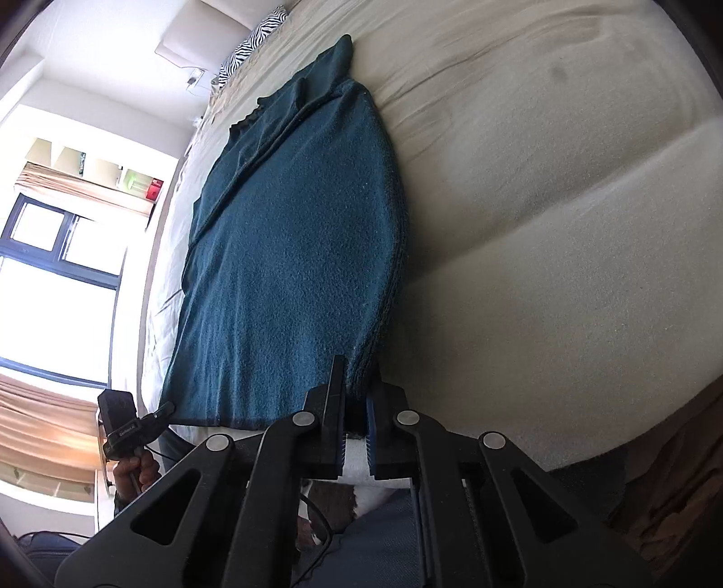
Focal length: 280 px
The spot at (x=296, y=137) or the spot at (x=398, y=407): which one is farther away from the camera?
the spot at (x=296, y=137)
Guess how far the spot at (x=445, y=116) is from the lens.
17.0 centimetres
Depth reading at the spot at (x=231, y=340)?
29.1 centimetres
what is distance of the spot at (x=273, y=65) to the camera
54.8 centimetres
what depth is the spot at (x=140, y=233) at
221.6 centimetres
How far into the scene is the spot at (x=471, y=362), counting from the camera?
13.1 centimetres
